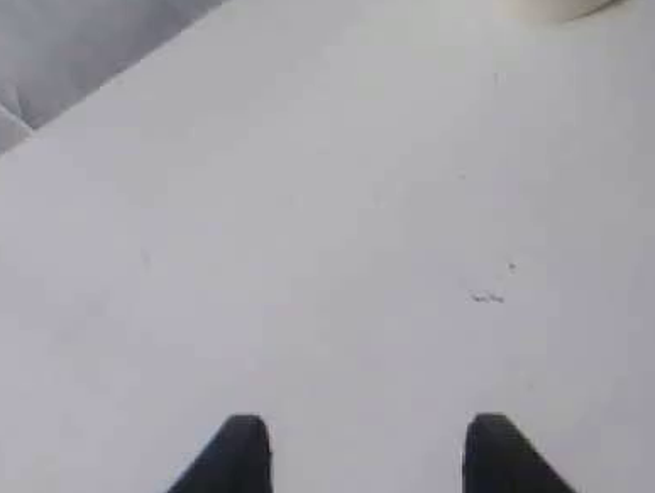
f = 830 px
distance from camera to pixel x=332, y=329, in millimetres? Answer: Looks like 356 mm.
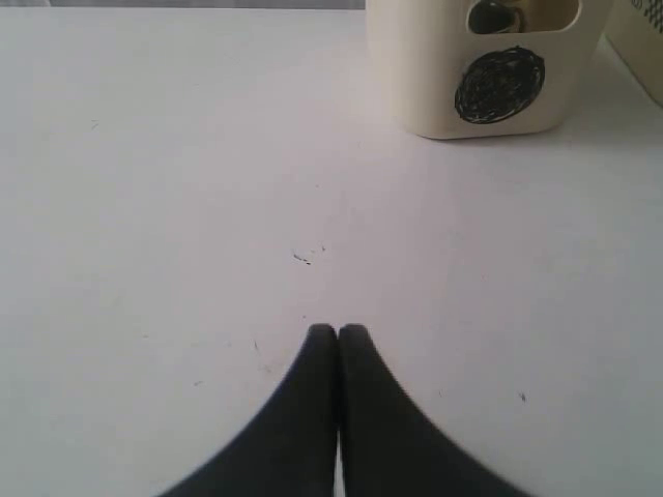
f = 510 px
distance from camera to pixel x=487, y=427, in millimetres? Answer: Looks like 249 mm.
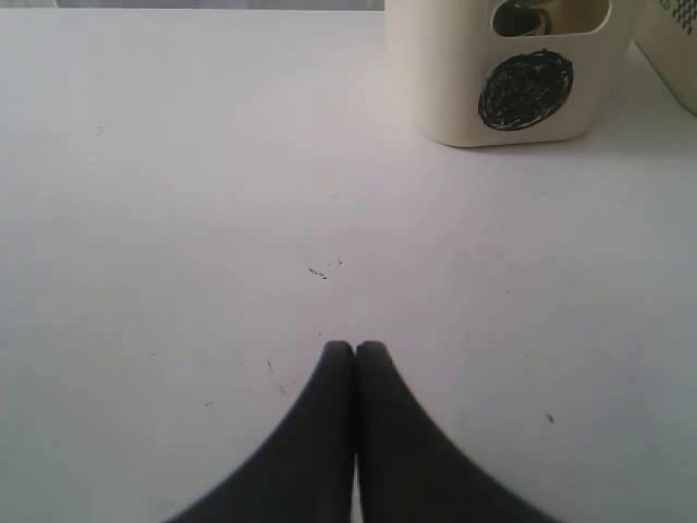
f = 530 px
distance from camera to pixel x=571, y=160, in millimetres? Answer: Looks like 399 mm.
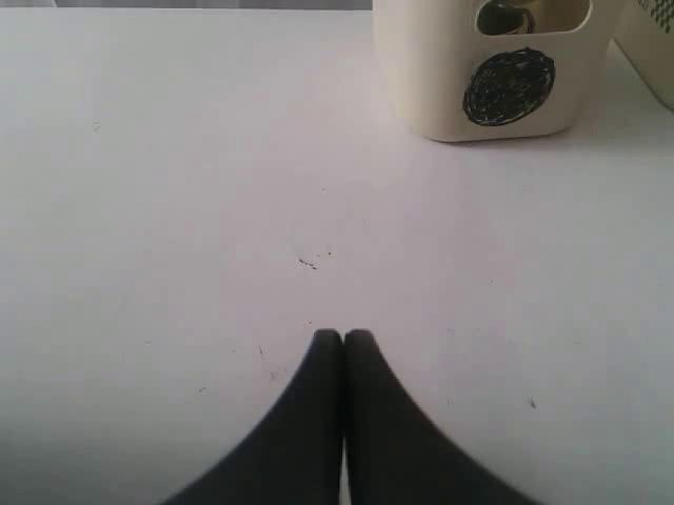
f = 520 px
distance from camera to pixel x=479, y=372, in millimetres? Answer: Looks like 256 mm.
